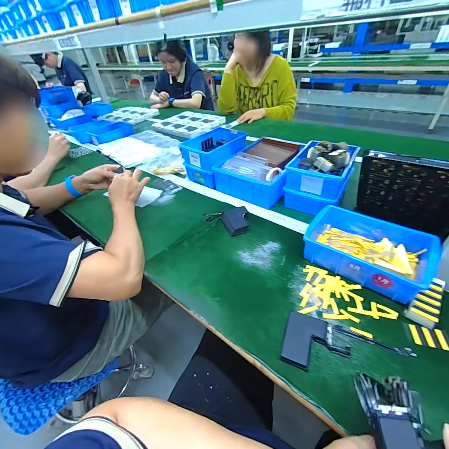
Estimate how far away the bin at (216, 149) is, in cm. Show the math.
Opposite edges: (183, 159), (246, 134)
Physical size ≈ 23.1 cm
Apparent size = sqrt((246 - 183)^2 + (159 - 134)^2) = 68 px
Focal length ≈ 220 px
Depth = focal length * physical size / apparent size = 220 * 23.1 / 68 = 74.7 cm
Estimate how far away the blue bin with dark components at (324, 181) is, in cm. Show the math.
Opposite edges: (285, 165), (347, 180)
Physical size ≈ 16.5 cm
Apparent size = sqrt((347 - 285)^2 + (180 - 165)^2) = 64 px
Depth = focal length * physical size / apparent size = 220 * 16.5 / 64 = 56.7 cm
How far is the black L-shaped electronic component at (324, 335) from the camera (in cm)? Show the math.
Opposite edges: (287, 317), (416, 357)
Physical size ≈ 19.5 cm
Apparent size = sqrt((416 - 287)^2 + (357 - 317)^2) = 135 px
Depth = focal length * physical size / apparent size = 220 * 19.5 / 135 = 31.8 cm
